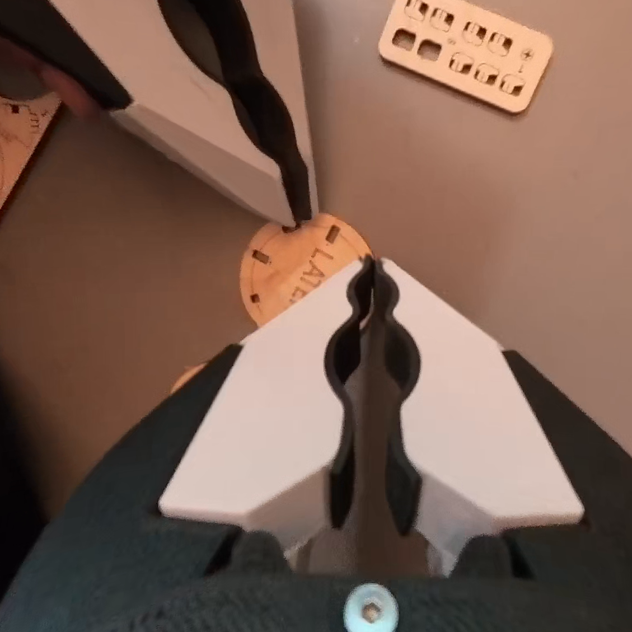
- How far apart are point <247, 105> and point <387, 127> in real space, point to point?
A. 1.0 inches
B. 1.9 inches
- B
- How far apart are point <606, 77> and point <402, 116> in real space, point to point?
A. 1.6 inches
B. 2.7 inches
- B
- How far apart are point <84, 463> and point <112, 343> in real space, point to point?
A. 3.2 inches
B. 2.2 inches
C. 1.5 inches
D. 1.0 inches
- B
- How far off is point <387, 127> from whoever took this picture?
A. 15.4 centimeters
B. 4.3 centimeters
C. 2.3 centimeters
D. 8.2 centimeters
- A
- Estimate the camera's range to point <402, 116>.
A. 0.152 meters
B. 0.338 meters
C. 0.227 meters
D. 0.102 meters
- A
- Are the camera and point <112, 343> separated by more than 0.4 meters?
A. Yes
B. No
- B
